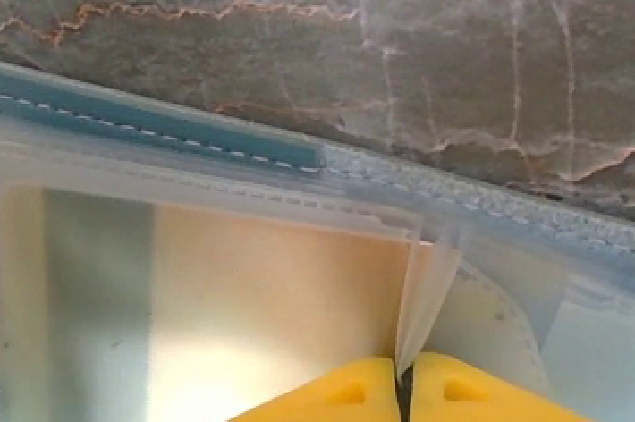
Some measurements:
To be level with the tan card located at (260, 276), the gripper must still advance 5 mm.
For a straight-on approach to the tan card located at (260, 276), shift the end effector 20 mm left and 15 mm up.
